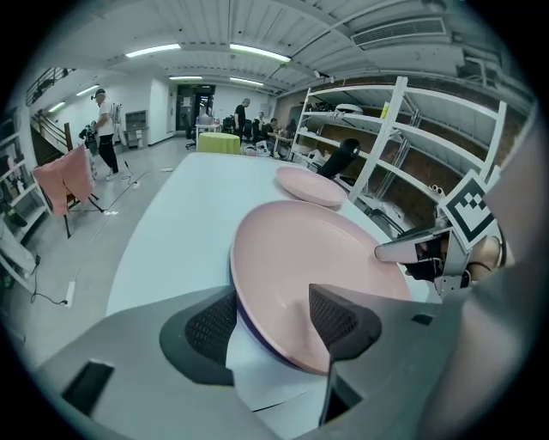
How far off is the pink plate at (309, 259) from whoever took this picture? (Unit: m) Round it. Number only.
0.2
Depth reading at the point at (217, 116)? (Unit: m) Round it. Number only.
4.9
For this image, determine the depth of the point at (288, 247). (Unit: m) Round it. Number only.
0.2
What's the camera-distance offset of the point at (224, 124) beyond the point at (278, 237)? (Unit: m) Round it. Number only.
5.0
